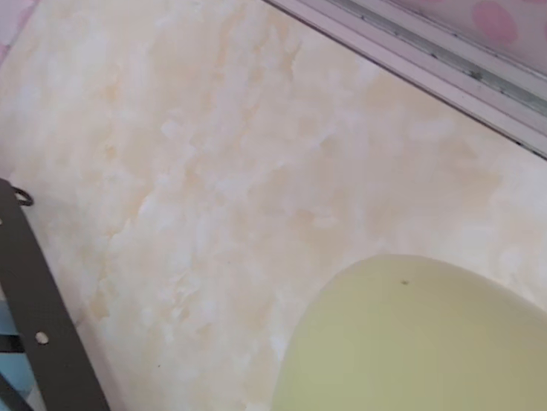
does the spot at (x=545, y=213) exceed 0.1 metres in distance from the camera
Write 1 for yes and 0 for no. 1
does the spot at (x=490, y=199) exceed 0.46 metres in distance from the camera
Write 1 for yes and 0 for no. 0
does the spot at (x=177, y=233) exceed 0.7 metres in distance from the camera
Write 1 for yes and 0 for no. 0
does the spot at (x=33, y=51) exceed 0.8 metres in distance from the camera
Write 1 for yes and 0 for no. 0
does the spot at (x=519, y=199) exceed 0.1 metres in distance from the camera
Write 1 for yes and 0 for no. 1
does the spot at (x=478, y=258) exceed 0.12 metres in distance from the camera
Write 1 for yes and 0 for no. 1
